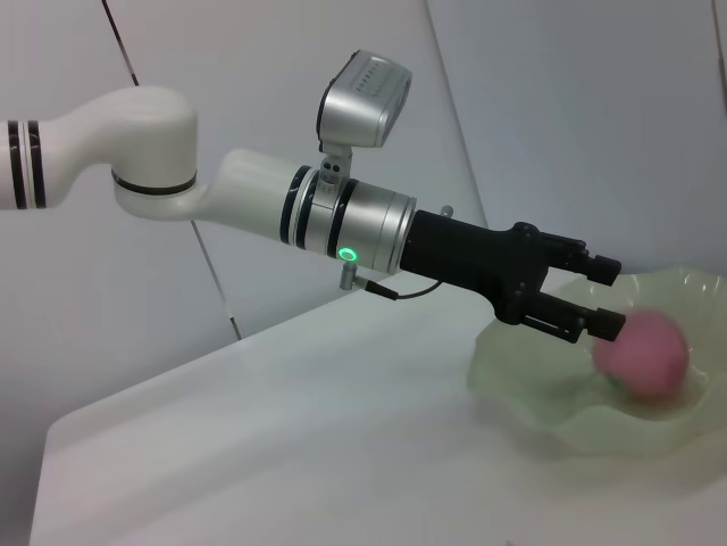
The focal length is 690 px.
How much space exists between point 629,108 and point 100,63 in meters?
0.56

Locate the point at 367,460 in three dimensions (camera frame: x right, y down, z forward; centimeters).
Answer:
(-0.3, 14.3, 53.1)

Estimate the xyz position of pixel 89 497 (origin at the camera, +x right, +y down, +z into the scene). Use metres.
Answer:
(-0.245, 0.194, 0.605)

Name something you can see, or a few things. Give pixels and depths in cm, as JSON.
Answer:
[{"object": "matte pink peach", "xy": [644, 355], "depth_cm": 45.5}]

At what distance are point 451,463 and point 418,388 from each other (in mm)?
128

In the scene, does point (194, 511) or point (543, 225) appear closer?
point (194, 511)

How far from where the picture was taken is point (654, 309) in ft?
1.82

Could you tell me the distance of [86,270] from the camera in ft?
2.65

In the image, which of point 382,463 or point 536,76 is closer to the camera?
point 382,463

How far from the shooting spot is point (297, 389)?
0.68 metres

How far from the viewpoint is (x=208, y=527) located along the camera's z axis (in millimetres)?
512

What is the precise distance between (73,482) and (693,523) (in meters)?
0.52

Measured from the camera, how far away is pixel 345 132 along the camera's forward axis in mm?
417

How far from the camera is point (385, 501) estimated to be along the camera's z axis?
47.8cm

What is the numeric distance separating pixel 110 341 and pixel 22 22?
0.37 metres

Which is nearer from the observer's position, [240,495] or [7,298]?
[240,495]

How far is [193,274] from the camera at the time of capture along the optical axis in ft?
2.79

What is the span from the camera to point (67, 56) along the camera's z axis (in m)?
0.77
